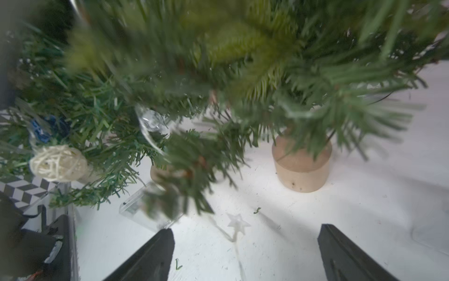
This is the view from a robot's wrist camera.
[INFO] forward gap from fingertips along the tool axis to the star (centimetres): 9
